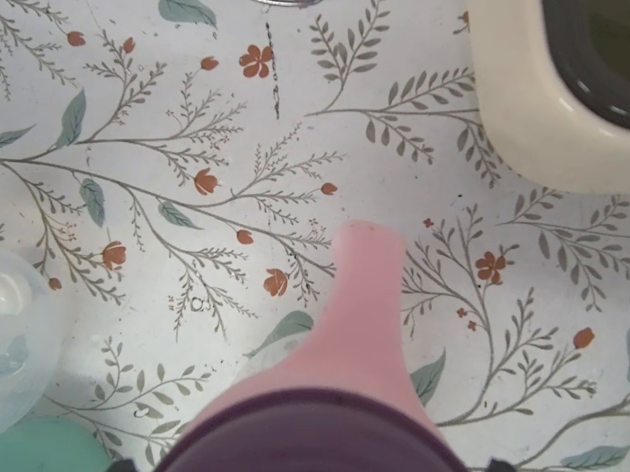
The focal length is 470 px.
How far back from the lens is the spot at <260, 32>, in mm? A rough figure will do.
230
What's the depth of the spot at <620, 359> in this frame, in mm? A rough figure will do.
206
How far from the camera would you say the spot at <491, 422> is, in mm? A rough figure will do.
205
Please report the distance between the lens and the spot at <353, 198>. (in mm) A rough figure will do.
219
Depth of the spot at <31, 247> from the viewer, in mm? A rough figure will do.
224
